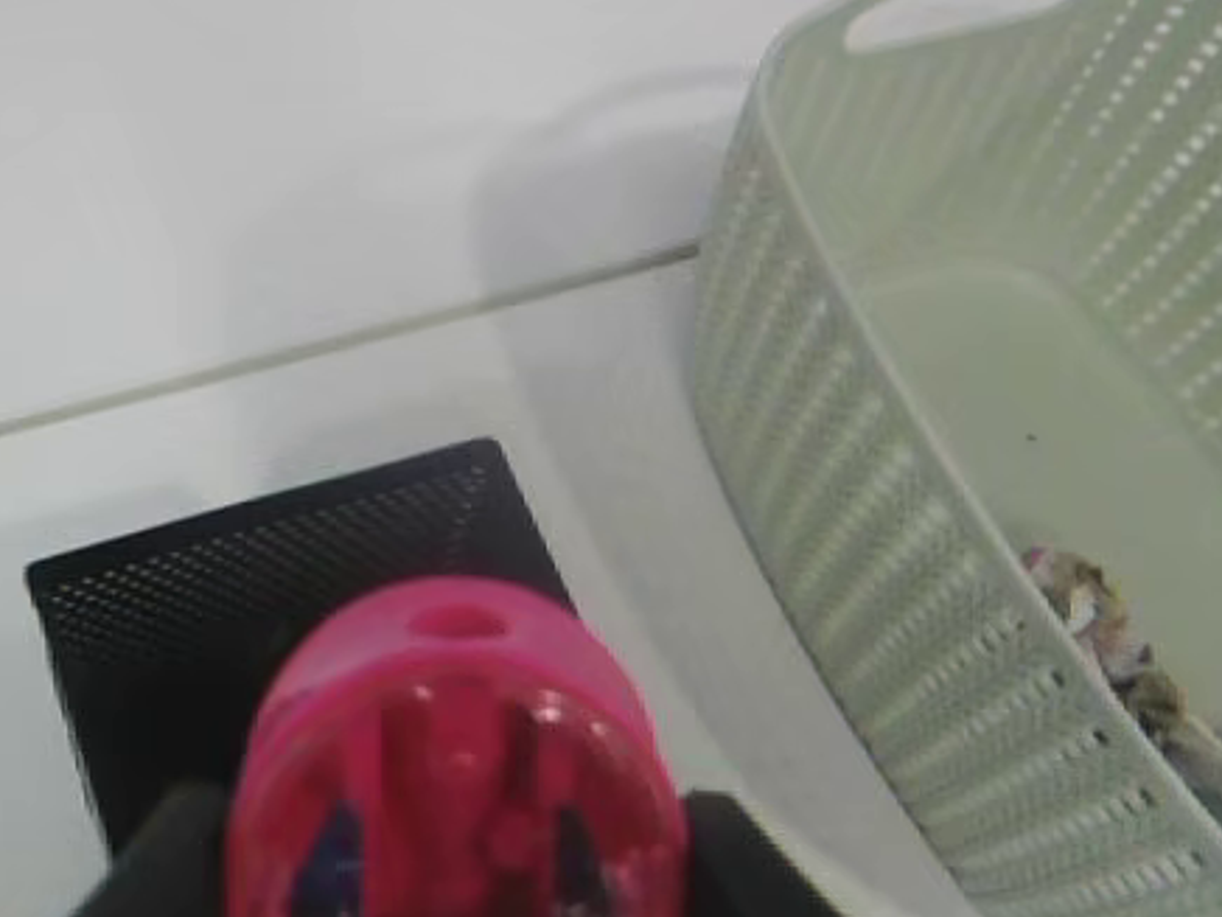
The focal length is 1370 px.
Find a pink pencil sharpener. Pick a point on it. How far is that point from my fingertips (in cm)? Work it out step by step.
Where the fingertips would meet: at (453, 893), depth ~ 12.0 cm
Pink pencil sharpener: at (461, 825), depth ~ 10.2 cm
Ahead = object depth - fingertip depth = 10.2 - 12.0 = -1.8 cm
Right of the fingertips ~ 0.0 cm
Down from the fingertips ~ -1.0 cm
Straight-line distance = sqrt(ahead**2 + right**2 + down**2) = sqrt((-1.8)**2 + 0.0**2 + (-1.0)**2) = 2.1 cm
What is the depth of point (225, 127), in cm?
38.0
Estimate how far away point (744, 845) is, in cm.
10.7
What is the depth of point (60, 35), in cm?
38.5
